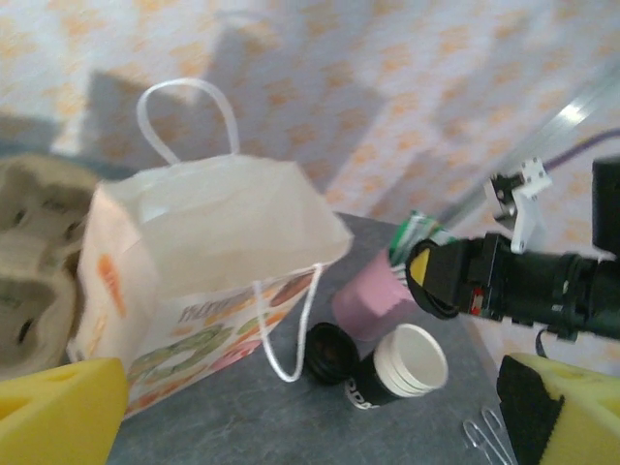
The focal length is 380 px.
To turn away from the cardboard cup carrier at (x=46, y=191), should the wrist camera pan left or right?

right

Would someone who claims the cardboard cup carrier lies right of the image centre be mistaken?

yes

